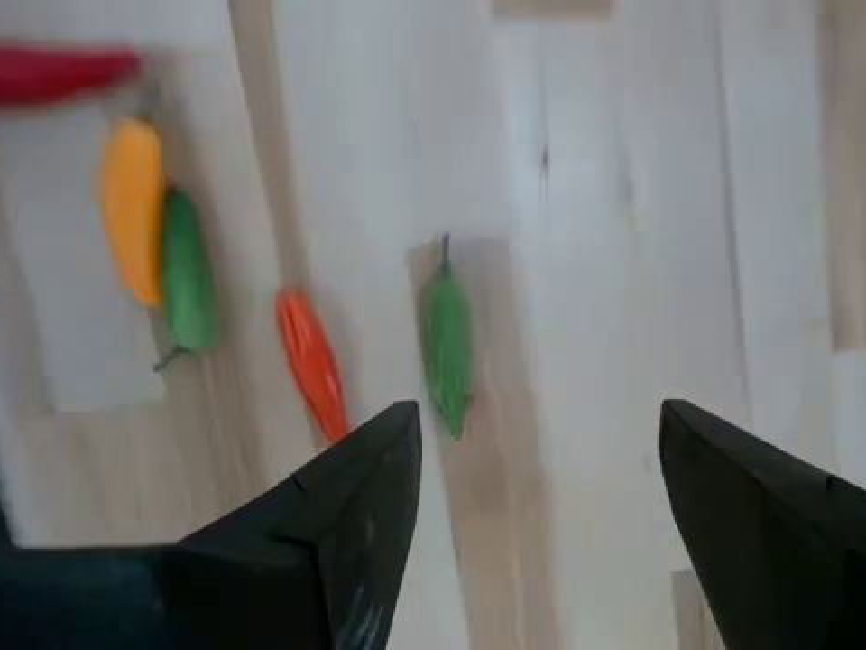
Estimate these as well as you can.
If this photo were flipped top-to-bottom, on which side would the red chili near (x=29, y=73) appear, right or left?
left
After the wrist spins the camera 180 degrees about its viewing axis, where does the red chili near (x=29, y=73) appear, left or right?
right
